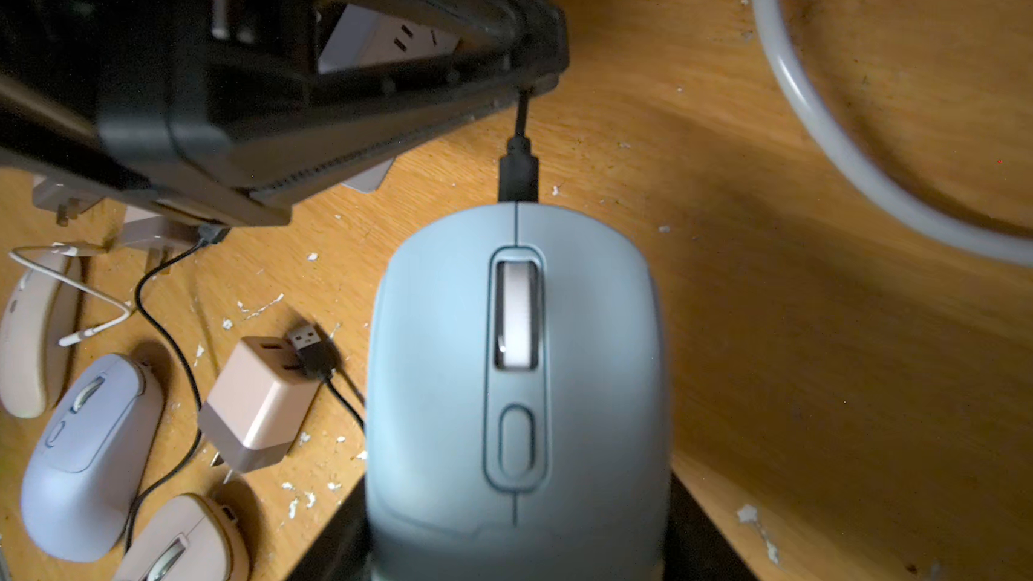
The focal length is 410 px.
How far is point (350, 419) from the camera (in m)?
0.193
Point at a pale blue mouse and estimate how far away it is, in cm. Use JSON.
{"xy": [514, 391], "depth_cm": 6.9}
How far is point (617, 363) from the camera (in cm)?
7.0
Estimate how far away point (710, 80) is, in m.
0.158
